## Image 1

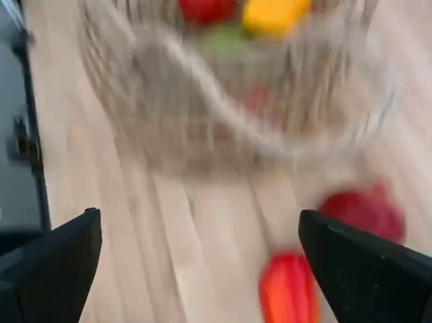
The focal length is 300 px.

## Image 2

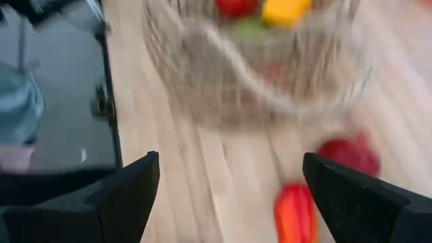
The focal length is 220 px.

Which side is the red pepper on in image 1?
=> right
